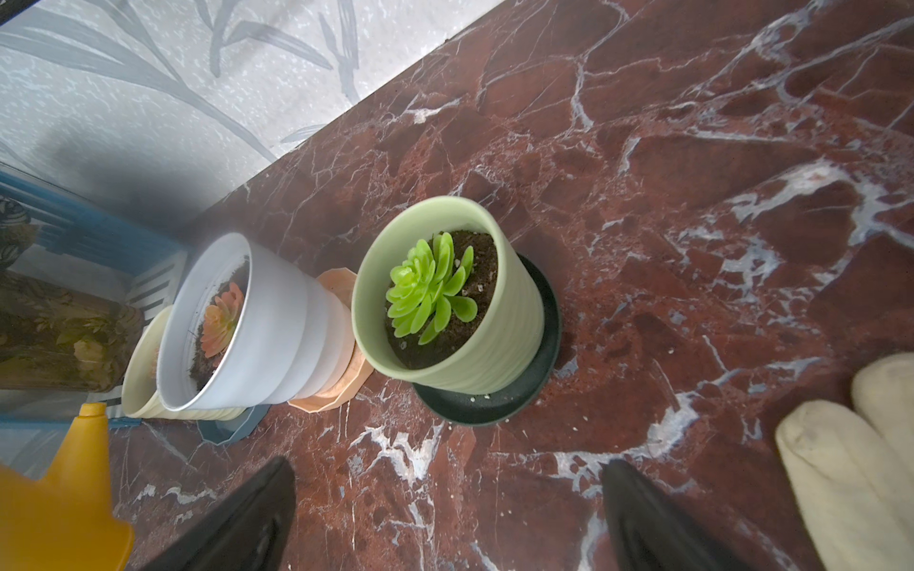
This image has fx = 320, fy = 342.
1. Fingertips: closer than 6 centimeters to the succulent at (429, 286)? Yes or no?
no
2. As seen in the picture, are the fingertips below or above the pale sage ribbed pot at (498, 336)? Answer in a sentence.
In the picture, the fingertips are below the pale sage ribbed pot at (498, 336).
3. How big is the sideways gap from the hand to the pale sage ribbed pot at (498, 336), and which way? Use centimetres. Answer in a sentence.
Measured sideways from the fingers, the position of the pale sage ribbed pot at (498, 336) is 2.6 centimeters right.
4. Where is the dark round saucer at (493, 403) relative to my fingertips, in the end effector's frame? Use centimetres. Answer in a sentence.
The TCP reaches the dark round saucer at (493, 403) after a tool-frame translation of 3.3 centimeters right, 8.6 centimeters down and 11.0 centimeters forward.
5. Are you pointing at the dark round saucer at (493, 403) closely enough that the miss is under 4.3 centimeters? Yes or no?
no
